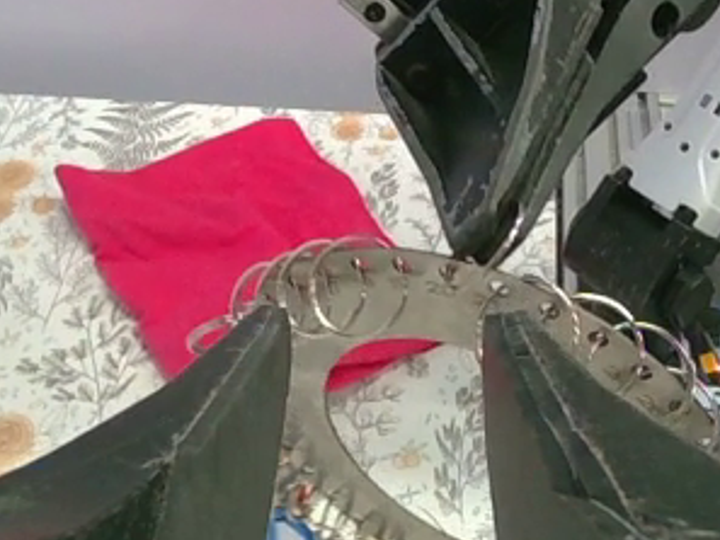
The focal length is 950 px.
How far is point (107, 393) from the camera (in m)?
0.655
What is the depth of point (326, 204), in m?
0.765
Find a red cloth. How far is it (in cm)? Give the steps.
Pixel: (180, 223)
Edges: (104, 278), (314, 148)
Size in pixels = √((314 − 104)² + (278 − 148)²) = 247 px
True size ≈ 21.1 cm
Depth = focal length × true size ÷ size in pixels = 950 × 21.1 ÷ 247 = 81.2 cm
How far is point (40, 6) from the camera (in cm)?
90.5
